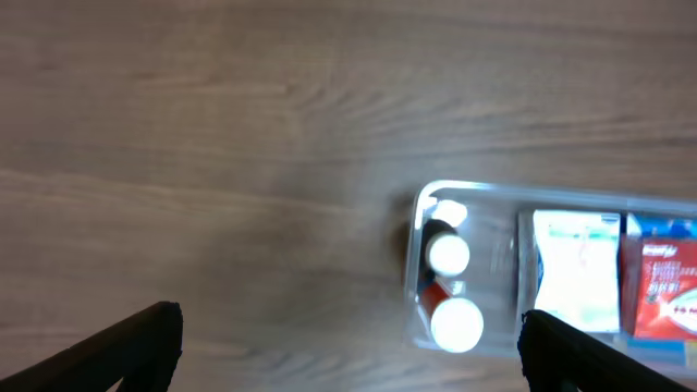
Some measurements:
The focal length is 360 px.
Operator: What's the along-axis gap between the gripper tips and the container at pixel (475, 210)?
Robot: 257 mm
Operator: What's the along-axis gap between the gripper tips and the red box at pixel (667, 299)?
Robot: 160 mm
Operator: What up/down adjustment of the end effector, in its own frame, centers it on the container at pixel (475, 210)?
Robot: Down: 104 mm
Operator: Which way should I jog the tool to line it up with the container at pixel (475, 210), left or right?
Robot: Right
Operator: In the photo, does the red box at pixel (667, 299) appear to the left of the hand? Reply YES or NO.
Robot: NO
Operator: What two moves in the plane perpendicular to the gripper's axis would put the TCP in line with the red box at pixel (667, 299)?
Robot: Right: 271 mm, down: 139 mm
